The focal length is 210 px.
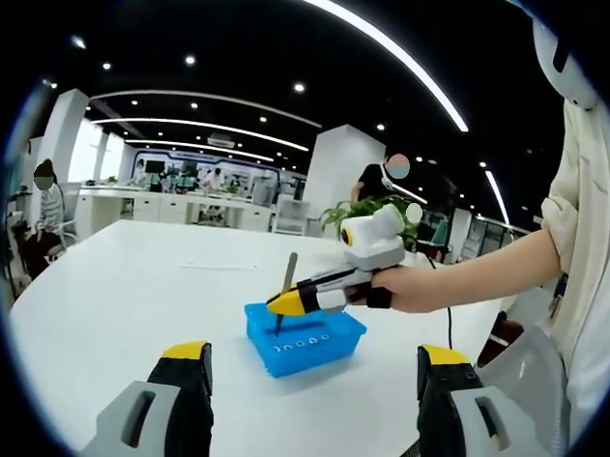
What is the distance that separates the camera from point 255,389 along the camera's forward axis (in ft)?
0.612

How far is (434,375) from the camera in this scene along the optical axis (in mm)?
59

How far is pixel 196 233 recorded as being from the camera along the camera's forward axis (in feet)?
2.806

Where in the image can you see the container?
(305, 340)

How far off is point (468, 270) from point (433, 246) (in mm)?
1754

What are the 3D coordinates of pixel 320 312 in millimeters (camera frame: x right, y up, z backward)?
(29, -164, -373)

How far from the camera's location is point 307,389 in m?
0.203

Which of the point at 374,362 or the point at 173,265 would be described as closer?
the point at 374,362

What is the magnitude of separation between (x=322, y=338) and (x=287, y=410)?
16.6 cm

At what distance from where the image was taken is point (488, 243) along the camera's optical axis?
368.6cm

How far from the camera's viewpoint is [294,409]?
0.167 metres

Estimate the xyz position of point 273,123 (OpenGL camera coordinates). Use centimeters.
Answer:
(-76.2, 247.0, -427.0)

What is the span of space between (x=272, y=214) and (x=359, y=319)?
2791 mm

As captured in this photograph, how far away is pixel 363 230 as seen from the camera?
237mm

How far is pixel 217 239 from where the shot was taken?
2.746 feet

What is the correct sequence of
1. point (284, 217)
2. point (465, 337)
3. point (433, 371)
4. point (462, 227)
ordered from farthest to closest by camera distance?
point (462, 227), point (284, 217), point (465, 337), point (433, 371)

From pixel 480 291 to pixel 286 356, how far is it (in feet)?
0.837

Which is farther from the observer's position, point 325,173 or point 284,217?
point 325,173
